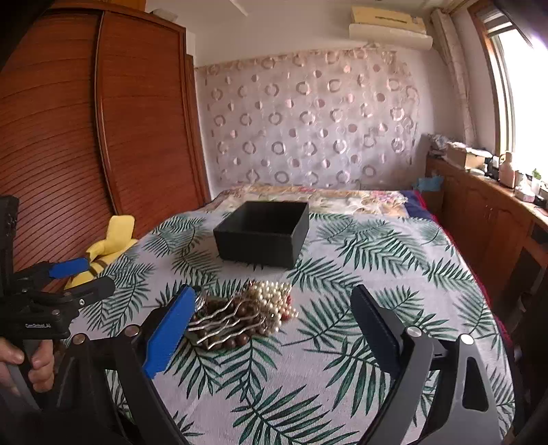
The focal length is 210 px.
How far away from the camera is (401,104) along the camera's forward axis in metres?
1.52

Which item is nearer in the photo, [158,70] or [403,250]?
[403,250]

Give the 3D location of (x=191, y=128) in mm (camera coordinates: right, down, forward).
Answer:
(-575, -720, 1275)

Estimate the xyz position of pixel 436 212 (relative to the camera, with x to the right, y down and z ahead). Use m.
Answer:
(1.449, -0.161, 1.452)

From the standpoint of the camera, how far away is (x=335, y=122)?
183.2 cm

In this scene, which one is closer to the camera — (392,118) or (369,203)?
(369,203)

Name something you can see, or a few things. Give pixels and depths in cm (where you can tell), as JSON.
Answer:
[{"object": "open black box", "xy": [261, 237], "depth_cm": 29.5}, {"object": "wavy silver hairpin", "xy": [219, 325], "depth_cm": 21.0}, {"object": "palm-leaf print sheet", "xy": [360, 259], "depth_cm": 30.5}, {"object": "low wooden cabinet", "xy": [486, 219]}, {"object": "floral quilt", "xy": [328, 198], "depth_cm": 134.7}, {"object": "wooden wardrobe", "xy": [102, 136]}]

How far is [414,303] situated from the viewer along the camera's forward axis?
8.25 inches

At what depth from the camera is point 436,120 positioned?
145.7 cm

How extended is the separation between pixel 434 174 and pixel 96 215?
8.319 ft

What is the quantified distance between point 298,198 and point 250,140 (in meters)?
1.12

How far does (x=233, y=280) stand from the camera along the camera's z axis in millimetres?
297

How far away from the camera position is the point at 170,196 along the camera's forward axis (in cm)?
117.6

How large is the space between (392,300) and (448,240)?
21.4cm

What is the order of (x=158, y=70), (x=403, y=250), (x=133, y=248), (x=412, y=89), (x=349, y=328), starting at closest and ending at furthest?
(x=349, y=328) < (x=403, y=250) < (x=133, y=248) < (x=158, y=70) < (x=412, y=89)

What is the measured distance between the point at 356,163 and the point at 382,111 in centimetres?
63.3

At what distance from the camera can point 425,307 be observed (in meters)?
0.20

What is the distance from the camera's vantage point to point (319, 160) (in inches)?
80.96
